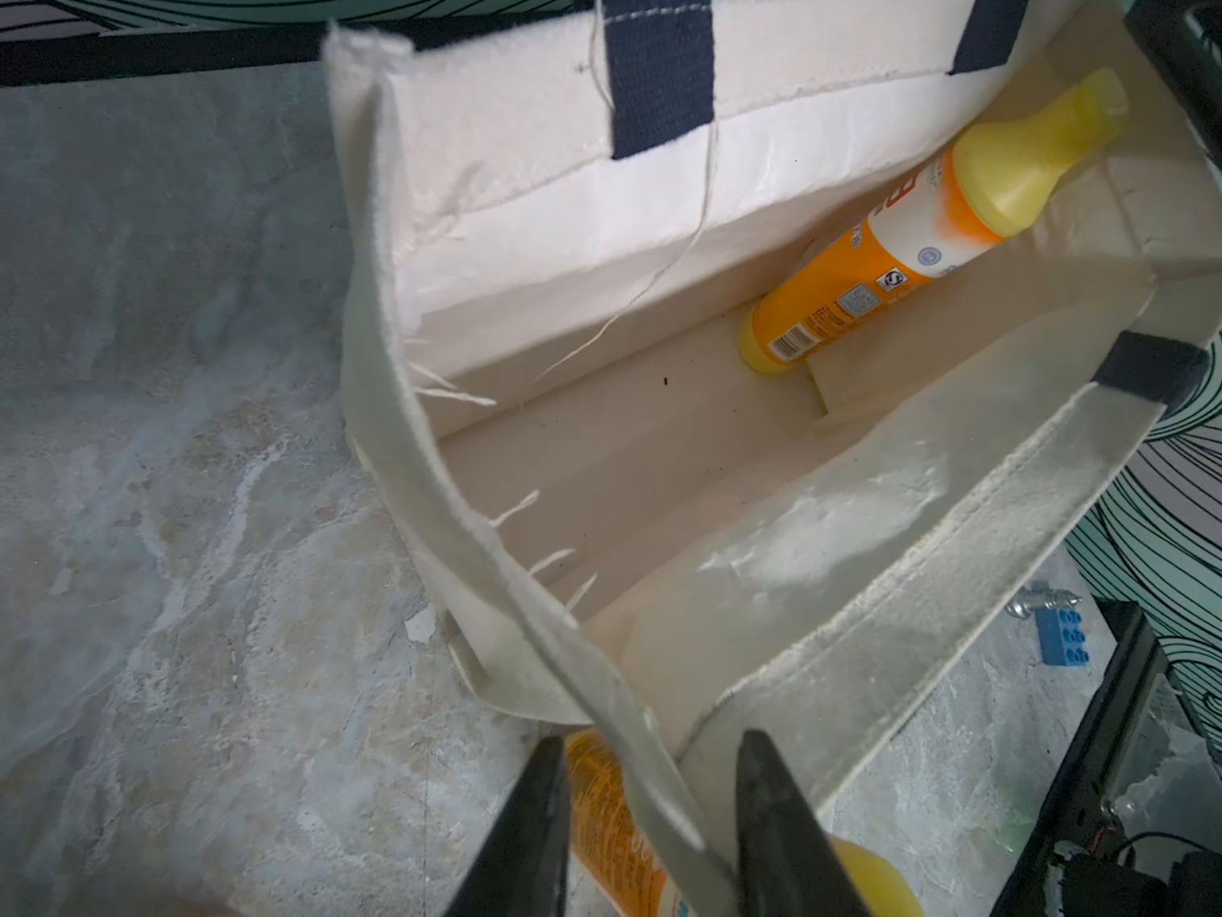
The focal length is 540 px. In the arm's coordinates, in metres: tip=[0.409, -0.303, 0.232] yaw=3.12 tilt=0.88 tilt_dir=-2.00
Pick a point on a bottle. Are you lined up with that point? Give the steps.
Bottle: pixel (971, 200)
Spot straight below the gripper: (467, 674)
Error right in the image ≈ 0.183 m
Error up in the image ≈ 0.200 m
Image right, in the arm's axes = (cos(yaw), sin(yaw)) = (cos(3.12), sin(3.12)) = (-1.000, 0.022)
Image up, in the arm's axes = (-sin(yaw), cos(yaw)) = (-0.022, -1.000)
Move = error right * image right + error up * image up = 0.183 * (-1.000, 0.022) + 0.200 * (-0.022, -1.000) = (-0.187, -0.196) m
Target = tip + move = (0.409, -0.303) + (-0.187, -0.196) = (0.222, -0.499) m
Length of the move = sqrt((-0.187)^2 + (-0.196)^2) = 0.271 m
Lined up (within 0.02 m)? 0.271 >= 0.02, so no
